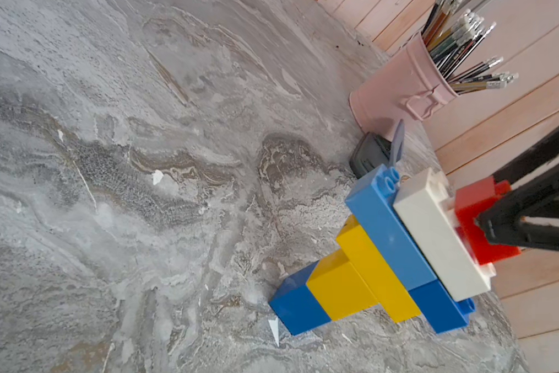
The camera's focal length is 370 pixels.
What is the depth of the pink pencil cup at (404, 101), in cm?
46.0
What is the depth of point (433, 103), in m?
0.465
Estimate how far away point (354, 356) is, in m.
0.313
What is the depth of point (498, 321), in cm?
57.0
